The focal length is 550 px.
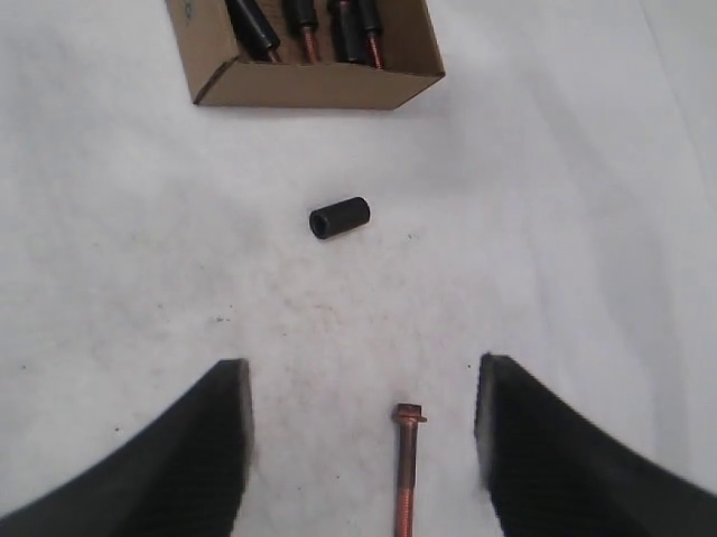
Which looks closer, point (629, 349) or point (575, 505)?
point (575, 505)

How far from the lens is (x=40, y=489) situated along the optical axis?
0.211 metres

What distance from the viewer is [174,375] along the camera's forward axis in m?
0.249

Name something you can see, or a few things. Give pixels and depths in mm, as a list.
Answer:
- loose black sleeve [338,218]: 309 mm
- copper bolt [406,471]: 306 mm
- cardboard box [315,84]: 300 mm

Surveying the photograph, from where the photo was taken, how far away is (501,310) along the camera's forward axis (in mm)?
389

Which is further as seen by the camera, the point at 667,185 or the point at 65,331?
the point at 667,185

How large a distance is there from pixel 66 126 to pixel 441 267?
22.9 cm

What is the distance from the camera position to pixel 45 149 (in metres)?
0.240

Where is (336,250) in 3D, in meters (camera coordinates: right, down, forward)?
(-0.013, 0.003, 0.319)

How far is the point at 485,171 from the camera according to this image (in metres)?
0.415

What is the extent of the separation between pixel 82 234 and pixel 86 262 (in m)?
0.012

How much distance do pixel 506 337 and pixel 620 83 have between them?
339 millimetres

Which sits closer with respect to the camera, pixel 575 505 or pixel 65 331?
pixel 575 505

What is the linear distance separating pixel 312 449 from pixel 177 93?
19.3 centimetres

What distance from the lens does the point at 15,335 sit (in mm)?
218

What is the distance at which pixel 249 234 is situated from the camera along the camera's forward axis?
0.946 feet

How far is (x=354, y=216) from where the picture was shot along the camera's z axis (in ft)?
1.038

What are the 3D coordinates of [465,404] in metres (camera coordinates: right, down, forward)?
(0.021, 0.031, 0.109)
